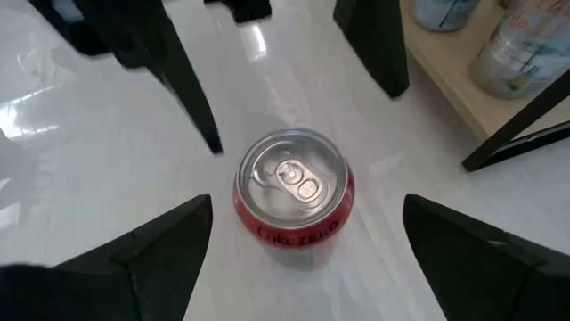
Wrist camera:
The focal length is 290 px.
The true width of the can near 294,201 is 6 cm.
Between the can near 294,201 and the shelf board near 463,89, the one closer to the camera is the can.
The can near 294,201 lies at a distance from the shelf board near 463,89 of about 21 cm.
